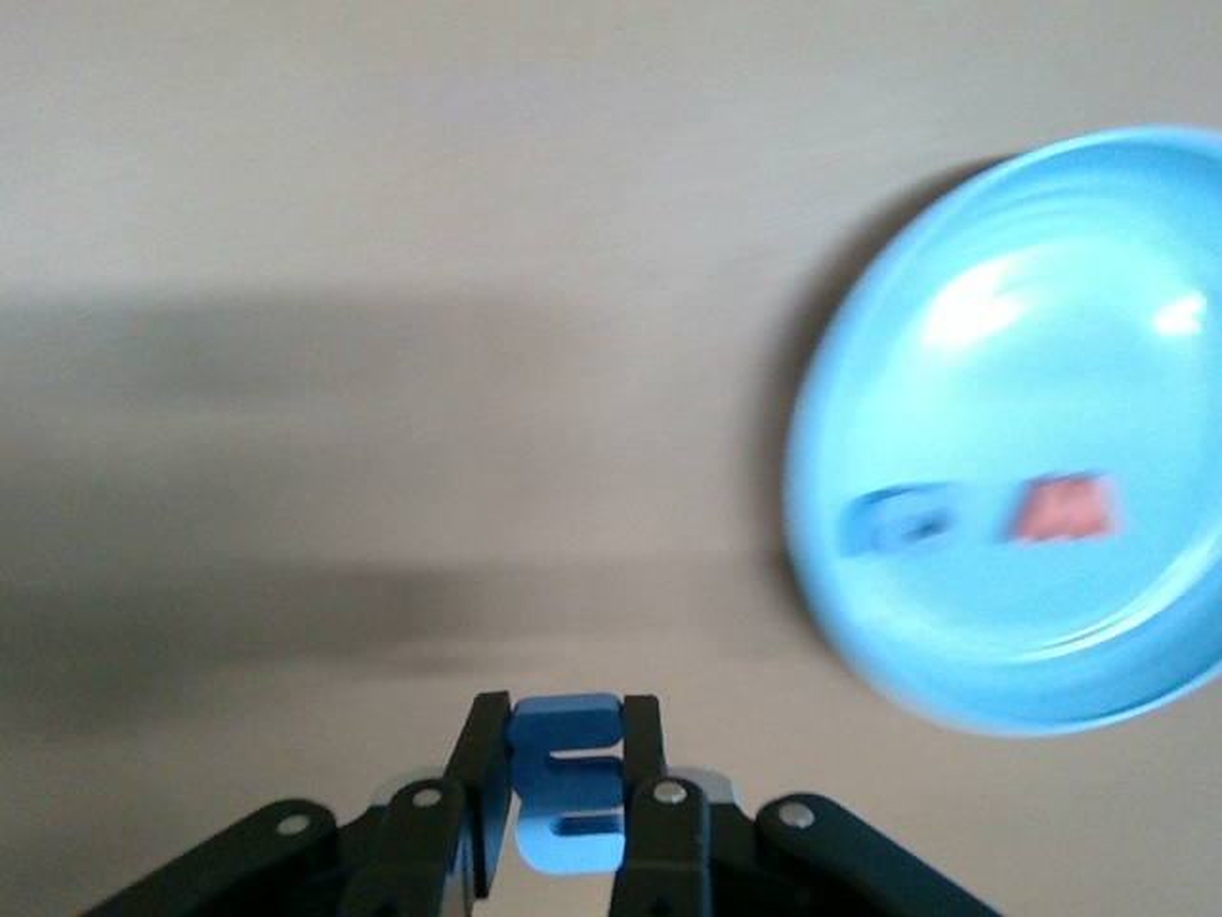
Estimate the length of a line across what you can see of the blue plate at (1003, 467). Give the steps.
Actual size ≈ 18.9 cm
Opposite edges: (1004, 163), (1004, 732)
Size in the image = 732 − 163 = 569 px
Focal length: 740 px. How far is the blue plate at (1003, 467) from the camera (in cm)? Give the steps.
Depth = focal length × actual size ÷ size in the image = 740 × 18.9 ÷ 569 = 24.6 cm
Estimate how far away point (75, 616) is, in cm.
24.2
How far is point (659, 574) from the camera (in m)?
0.26
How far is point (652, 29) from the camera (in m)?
0.22
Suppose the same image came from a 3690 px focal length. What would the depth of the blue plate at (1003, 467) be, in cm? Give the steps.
Depth = focal length × actual size ÷ size in the image = 3690 × 18.9 ÷ 569 = 122.6 cm
